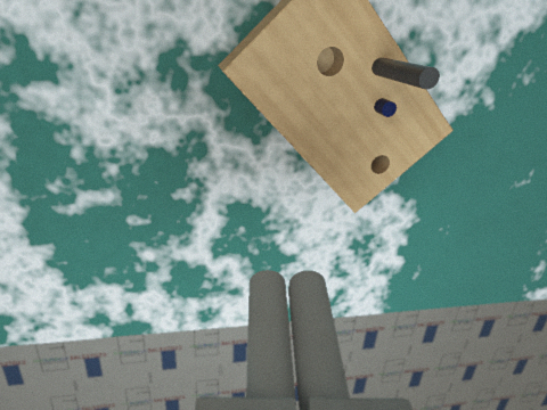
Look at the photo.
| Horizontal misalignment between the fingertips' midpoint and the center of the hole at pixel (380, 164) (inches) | 2.5 |
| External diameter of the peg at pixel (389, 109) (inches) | 0.3 |
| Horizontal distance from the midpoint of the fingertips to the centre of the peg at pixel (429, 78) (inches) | 3.3 |
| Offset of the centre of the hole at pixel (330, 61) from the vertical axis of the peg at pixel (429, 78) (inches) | 0.9 |
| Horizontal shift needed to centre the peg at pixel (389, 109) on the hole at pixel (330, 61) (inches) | 1.3 |
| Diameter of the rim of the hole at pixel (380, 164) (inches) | 0.4 |
